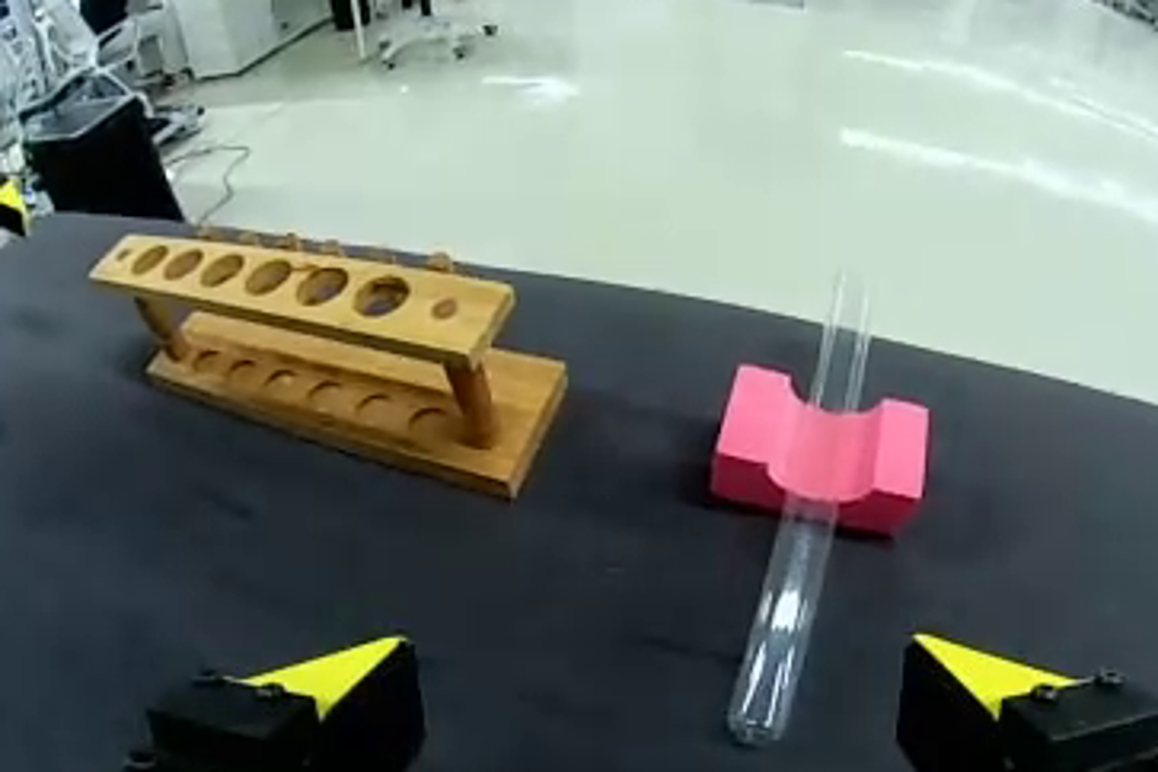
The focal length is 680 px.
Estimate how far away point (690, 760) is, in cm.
20.5
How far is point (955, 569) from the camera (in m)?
0.255
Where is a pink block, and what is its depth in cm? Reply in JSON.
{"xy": [859, 464], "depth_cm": 25.5}
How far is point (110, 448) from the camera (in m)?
0.271
